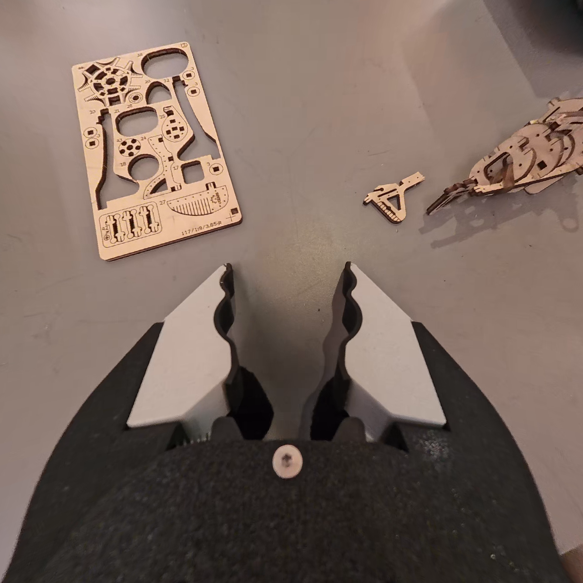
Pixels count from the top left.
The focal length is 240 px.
[request] Going by depth from the camera, is the half-built wooden model near 517,161 the nearer one relative to the laser-cut wooden parts sheet near 154,151? True or false?
[reply] True
[request] The grey bench near 315,126 is how far from the camera? Round it.
[reply] The distance between the lens and the grey bench near 315,126 is 7 inches.
[request] nearer the camera? the spot at pixel 356,157 or the spot at pixel 229,0
[reply] Of the spot at pixel 229,0 and the spot at pixel 356,157, the one nearer the lens is the spot at pixel 356,157.
[request] Which one is farther, camera-wise: the spot at pixel 286,56 or the spot at pixel 541,346?
[reply] Out of the spot at pixel 286,56 and the spot at pixel 541,346, the one further from the camera is the spot at pixel 286,56.
[request] Using depth, how far is the laser-cut wooden parts sheet near 154,151 from the half-built wooden model near 517,161? Round it.
[reply] distance from the laser-cut wooden parts sheet near 154,151 to the half-built wooden model near 517,161 is roughly 9 inches
[request] Which one's nearer, the spot at pixel 432,305 or the spot at pixel 329,83?
[reply] From the camera's viewpoint, the closer of the spot at pixel 432,305 and the spot at pixel 329,83 is the spot at pixel 432,305.
